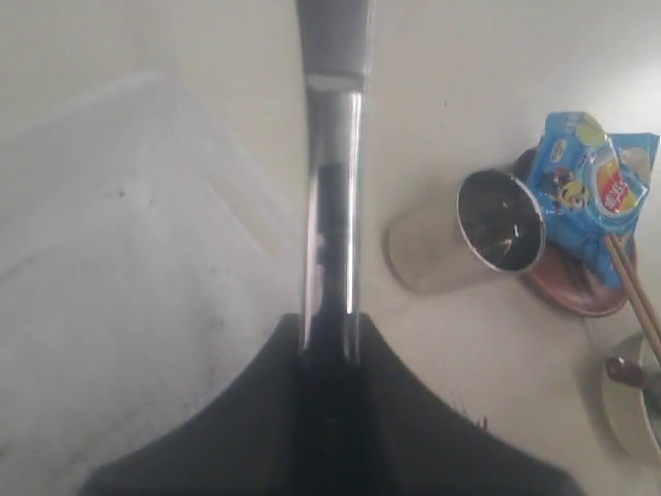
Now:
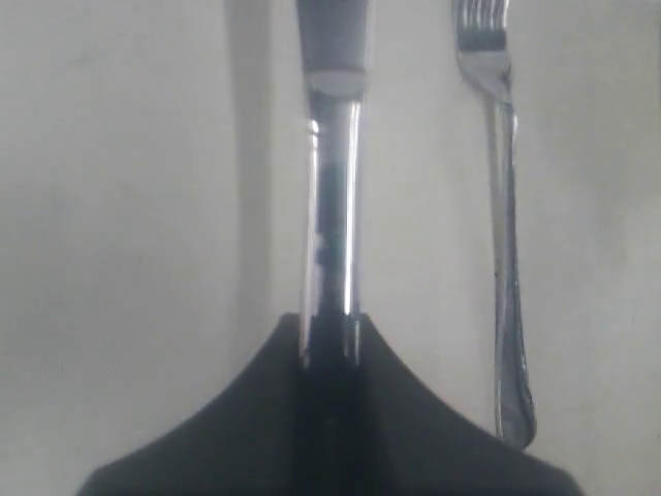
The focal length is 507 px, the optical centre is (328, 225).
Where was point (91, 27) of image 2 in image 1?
out of view
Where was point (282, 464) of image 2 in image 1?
on the gripper
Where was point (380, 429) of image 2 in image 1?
on the gripper
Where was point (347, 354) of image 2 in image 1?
on the gripper
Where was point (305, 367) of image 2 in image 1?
on the gripper
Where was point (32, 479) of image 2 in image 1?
out of view
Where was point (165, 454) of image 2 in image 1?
on the gripper
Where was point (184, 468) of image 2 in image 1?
on the gripper
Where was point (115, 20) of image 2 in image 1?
out of view
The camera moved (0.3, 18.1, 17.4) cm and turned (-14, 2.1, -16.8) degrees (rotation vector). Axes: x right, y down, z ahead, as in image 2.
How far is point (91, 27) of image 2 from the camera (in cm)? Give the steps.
In image 1: out of view, so can't triangulate
Depth by eye ≈ 15.0 cm
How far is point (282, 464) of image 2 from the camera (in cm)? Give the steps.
In image 1: it moves with the camera, so can't triangulate
Depth by eye ≈ 5.8 cm
